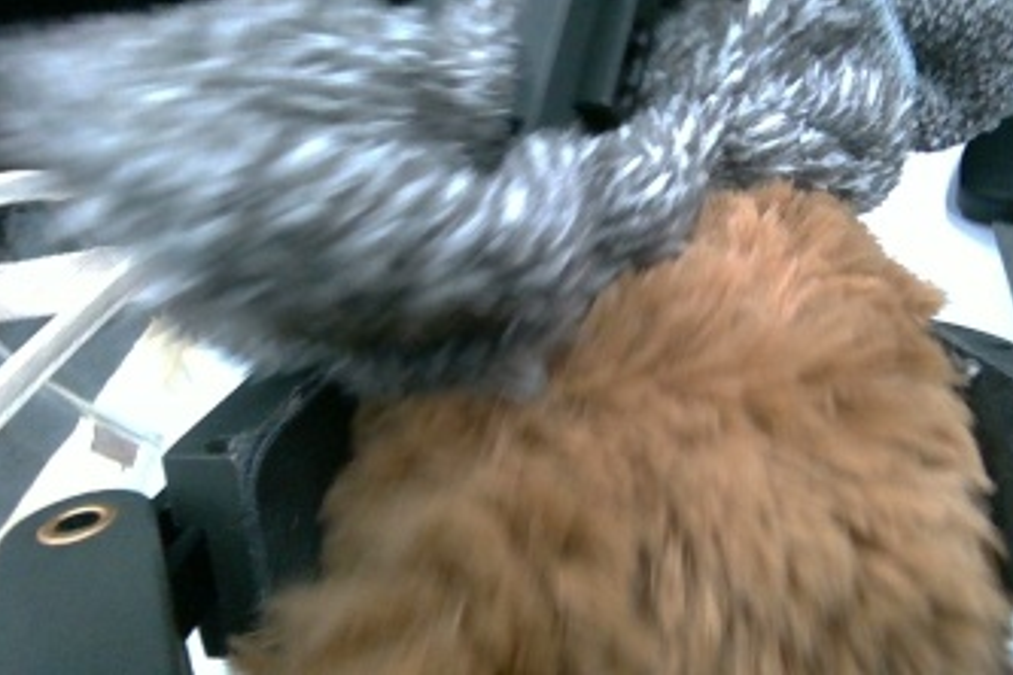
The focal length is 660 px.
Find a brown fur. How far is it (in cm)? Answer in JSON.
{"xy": [707, 515], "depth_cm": 6.6}
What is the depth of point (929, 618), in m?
0.066
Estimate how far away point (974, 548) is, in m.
0.072
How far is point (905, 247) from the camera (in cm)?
37.9
